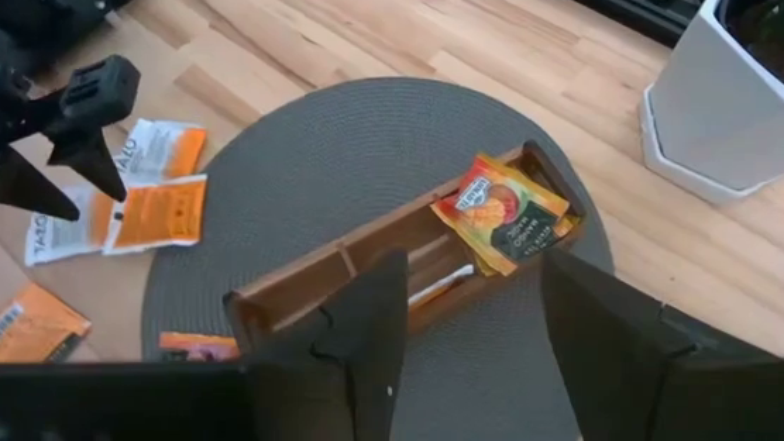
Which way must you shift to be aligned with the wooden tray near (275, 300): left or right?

Left

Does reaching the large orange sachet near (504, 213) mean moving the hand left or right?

Right

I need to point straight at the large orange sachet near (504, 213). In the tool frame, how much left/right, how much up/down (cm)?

3.5 centimetres to the right; 6.9 centimetres down

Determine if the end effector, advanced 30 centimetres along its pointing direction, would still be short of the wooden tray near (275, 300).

Nope

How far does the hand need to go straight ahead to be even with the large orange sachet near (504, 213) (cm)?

19.3 centimetres

